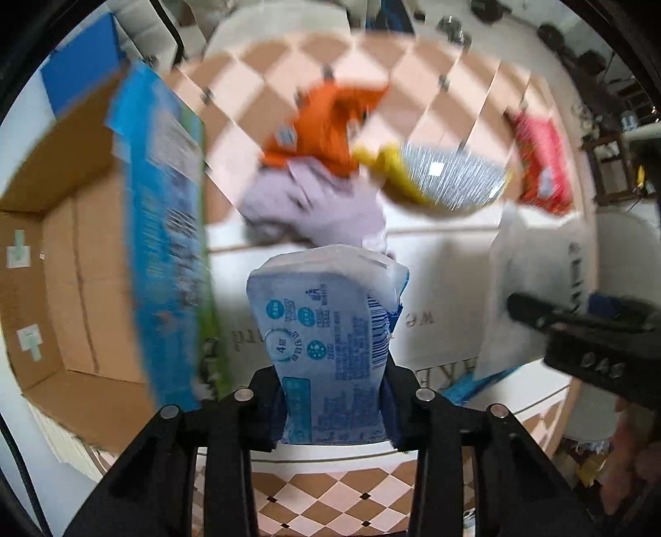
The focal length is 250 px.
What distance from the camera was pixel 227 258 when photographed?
0.550ft

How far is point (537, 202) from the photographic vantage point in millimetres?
166

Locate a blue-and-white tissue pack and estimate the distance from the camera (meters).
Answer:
(326,339), 0.077 meters

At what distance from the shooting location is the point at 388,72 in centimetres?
15.8

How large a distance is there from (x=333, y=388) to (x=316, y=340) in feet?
0.062

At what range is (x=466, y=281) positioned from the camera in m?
0.173

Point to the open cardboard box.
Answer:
(79, 289)

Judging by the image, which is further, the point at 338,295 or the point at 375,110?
the point at 375,110

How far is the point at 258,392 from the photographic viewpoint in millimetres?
79

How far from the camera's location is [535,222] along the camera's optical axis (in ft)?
0.561

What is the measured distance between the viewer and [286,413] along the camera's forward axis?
3.21 inches

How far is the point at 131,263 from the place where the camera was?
0.250 ft

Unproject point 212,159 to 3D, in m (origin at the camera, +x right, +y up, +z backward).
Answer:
(-0.090, 0.091, -0.161)

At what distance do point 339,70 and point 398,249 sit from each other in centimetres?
15.8

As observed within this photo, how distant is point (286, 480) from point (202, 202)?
24.9 cm

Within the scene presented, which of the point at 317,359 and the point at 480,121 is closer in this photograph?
the point at 317,359

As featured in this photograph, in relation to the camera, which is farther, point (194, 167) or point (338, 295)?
point (194, 167)

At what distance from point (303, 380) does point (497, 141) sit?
0.236 metres

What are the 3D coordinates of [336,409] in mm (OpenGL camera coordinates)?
(2, -47, -82)
